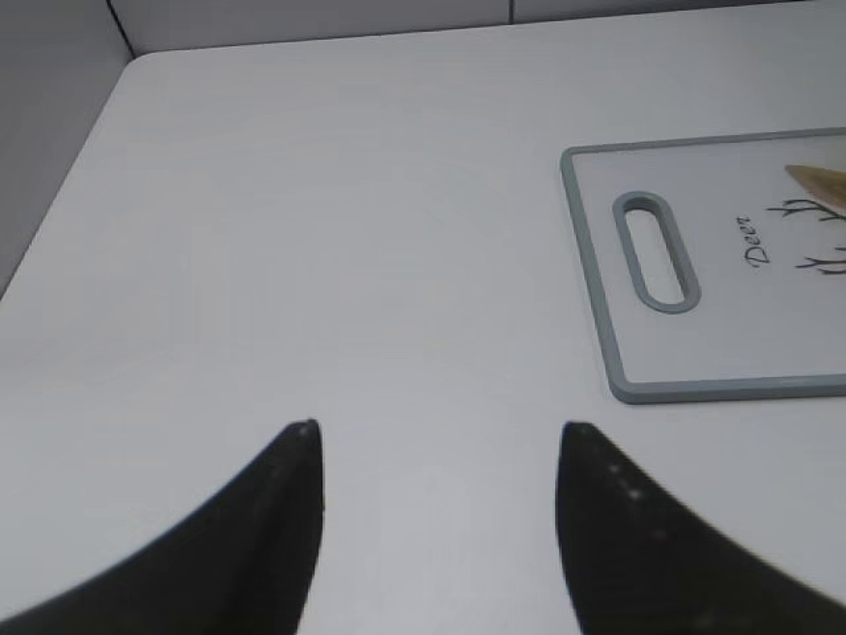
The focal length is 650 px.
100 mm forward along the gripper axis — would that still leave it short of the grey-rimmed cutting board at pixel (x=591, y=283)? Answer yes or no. Yes
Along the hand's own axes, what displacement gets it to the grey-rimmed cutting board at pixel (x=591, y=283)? Right by 10.4 cm; down by 6.9 cm; forward by 30.3 cm
